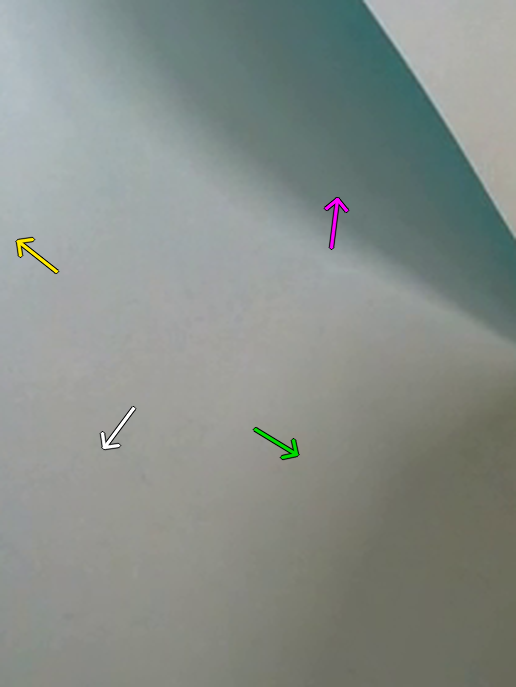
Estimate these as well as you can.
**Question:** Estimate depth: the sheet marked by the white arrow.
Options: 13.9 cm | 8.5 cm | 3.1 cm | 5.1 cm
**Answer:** 8.5 cm

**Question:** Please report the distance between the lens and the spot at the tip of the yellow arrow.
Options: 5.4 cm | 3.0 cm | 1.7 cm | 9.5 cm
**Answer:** 9.5 cm

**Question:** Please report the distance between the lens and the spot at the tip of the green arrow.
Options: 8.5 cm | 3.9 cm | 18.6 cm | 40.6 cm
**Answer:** 8.5 cm

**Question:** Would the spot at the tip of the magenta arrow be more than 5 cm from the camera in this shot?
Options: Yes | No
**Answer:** Yes

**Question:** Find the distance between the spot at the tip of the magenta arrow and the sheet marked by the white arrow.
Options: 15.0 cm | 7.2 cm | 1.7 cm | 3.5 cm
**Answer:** 3.5 cm

